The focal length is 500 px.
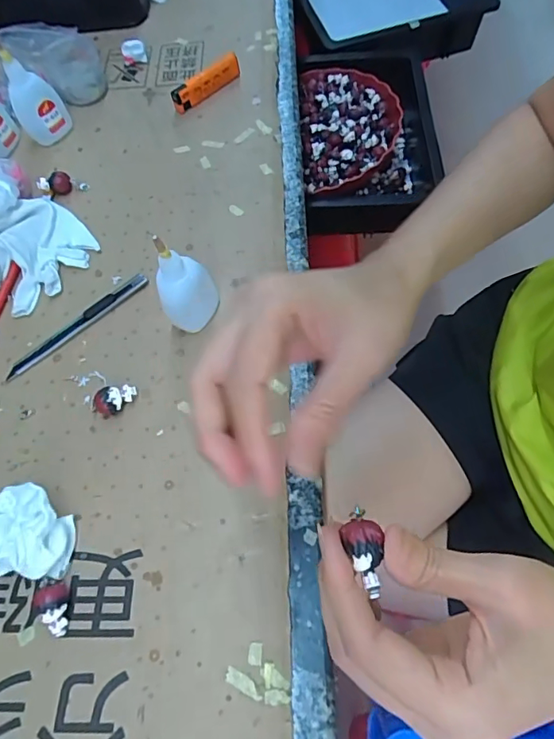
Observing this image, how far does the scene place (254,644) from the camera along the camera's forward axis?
1.033ft

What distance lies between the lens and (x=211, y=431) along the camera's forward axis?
21.0 cm

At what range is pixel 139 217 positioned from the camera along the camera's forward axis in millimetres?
450

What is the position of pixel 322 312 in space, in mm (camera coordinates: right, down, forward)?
(19, -25, 210)

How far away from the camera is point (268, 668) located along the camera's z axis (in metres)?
0.310

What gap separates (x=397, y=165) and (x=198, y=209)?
433 mm

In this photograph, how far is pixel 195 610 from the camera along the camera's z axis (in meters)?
0.322

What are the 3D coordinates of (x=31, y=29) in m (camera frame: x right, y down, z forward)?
(-0.279, -0.387, 0.535)

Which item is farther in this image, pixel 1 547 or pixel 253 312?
pixel 1 547

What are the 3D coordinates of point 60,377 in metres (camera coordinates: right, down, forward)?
(-0.170, 0.005, 0.393)

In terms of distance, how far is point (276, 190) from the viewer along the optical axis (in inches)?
17.77

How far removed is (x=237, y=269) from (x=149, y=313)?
0.081 metres

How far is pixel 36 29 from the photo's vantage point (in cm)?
53.6

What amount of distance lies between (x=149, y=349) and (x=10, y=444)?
0.121 m

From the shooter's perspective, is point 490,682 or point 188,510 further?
point 188,510

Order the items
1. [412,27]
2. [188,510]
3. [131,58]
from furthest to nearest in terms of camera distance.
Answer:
[412,27] → [131,58] → [188,510]

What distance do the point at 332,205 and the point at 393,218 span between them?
9.9cm

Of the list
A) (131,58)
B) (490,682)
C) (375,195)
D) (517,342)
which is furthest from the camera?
(375,195)

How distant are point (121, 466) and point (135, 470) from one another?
0.036 ft

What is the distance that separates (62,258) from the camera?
0.428 m

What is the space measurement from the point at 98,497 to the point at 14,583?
0.233ft

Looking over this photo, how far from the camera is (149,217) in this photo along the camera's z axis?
449 millimetres

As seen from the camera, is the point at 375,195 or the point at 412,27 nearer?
the point at 375,195
